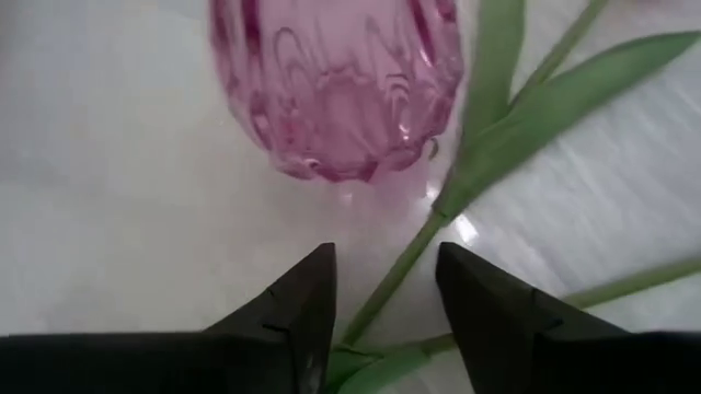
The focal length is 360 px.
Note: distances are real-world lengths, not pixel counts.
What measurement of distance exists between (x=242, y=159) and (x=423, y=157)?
5.8 cm

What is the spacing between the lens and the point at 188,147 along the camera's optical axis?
0.392 feet

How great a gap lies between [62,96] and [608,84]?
186 millimetres

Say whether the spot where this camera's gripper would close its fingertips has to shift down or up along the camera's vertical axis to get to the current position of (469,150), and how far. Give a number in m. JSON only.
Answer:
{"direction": "up", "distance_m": 0.032}

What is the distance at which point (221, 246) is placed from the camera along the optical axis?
0.110m

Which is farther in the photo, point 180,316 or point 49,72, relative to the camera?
point 49,72

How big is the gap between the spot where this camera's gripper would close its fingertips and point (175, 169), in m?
0.077

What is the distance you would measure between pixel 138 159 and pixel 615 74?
0.506ft

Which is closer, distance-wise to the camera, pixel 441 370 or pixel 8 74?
pixel 441 370

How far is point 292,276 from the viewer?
0.080 meters

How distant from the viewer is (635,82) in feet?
0.347

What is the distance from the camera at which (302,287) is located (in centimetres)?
7.4

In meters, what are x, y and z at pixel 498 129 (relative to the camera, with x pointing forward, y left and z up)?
(0.100, -0.041, 0.020)

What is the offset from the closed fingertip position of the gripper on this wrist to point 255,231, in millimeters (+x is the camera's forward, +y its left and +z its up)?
(1, 41, 8)

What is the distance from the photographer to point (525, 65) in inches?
4.29

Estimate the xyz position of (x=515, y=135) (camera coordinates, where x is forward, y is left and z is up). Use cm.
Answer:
(9.8, -4.5, 1.8)

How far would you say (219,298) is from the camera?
107mm

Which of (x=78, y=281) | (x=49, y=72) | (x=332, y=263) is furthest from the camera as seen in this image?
(x=49, y=72)

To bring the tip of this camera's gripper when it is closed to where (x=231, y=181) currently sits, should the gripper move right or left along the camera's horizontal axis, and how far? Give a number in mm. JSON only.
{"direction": "left", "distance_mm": 51}

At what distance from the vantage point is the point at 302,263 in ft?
0.286

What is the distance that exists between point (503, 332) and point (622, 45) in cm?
10.0

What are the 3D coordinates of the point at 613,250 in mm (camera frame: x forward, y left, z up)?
(97, -72, -14)

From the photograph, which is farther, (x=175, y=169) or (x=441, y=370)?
(x=175, y=169)

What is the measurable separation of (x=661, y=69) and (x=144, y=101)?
0.558 ft

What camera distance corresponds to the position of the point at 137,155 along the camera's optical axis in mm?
121

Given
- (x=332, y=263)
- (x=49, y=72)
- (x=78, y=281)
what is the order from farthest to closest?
(x=49, y=72) → (x=78, y=281) → (x=332, y=263)

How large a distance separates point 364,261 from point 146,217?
0.073 meters
